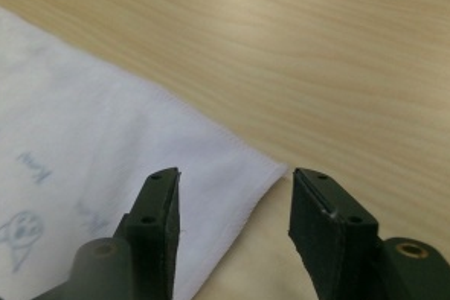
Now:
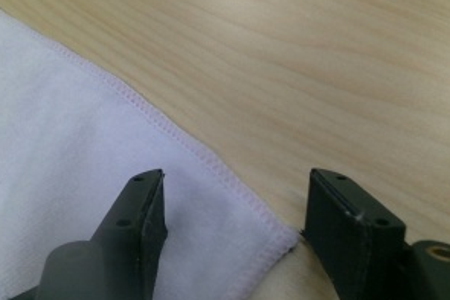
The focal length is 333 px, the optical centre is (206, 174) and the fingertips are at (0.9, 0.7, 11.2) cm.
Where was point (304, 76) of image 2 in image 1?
[303, 81]
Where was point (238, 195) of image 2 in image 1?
[248, 156]
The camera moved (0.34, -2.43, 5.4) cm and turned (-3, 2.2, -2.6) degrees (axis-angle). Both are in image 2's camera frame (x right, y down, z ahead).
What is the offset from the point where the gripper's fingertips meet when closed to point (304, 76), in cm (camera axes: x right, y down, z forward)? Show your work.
Match in image 1: (303, 81)
Lens distortion: small
Without the rotation = (303, 81) rotated by (3, -2.2, 2.6) degrees = (295, 67)
Disparity in x = 295 − 304 = -9 px, too small to triangulate
Depth by eye ≈ 14.5 cm
Right of the camera = (x − centre x) × depth ÷ focal length = (304 − 206) × 14.5 ÷ 333 = 4.3 cm
Down from the camera = (y − centre y) × depth ÷ focal length = (76 − 174) × 14.5 ÷ 333 = -4.3 cm
From the fingertips = (right, down, depth) − fingertips = (4.3, -4.3, 14.5) − (0.9, 0.7, 11.2) = (3.4, -5.0, 3.3) cm
Between the fingers? no
